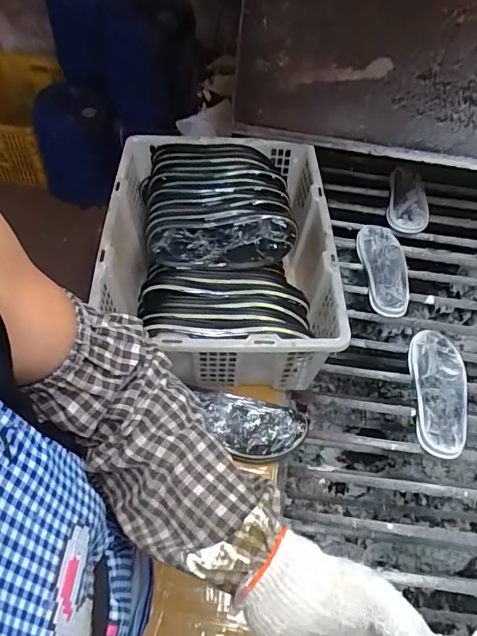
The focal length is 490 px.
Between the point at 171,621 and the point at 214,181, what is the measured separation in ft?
2.130

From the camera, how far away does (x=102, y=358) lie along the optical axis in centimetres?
37.9

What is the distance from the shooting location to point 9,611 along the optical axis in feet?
0.876

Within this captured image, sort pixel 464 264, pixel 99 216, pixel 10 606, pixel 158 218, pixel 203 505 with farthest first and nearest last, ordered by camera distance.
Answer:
1. pixel 99 216
2. pixel 464 264
3. pixel 158 218
4. pixel 203 505
5. pixel 10 606

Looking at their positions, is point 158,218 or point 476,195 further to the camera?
point 476,195

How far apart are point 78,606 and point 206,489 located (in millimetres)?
117

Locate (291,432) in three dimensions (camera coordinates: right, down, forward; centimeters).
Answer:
(7.8, 16.8, 71.3)

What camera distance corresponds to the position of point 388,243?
3.557 ft

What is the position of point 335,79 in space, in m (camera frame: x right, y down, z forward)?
(0.177, -0.435, 0.888)

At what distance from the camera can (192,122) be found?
1.139 meters

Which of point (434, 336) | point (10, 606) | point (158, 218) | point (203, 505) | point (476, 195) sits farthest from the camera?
point (476, 195)

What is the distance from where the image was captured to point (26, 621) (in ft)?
0.917

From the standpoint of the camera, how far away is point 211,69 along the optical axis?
155.3cm

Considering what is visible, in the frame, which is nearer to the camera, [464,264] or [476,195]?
[464,264]

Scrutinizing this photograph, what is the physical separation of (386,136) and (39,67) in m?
2.164

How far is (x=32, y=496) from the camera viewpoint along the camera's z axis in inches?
11.37

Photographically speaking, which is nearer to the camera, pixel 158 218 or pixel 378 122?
pixel 158 218

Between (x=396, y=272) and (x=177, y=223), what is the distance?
507 millimetres

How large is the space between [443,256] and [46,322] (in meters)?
1.035

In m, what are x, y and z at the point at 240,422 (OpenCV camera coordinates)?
(0.003, 0.155, 0.723)

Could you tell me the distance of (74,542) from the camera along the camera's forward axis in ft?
1.070

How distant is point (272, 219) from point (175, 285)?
214mm

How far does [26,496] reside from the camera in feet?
0.932
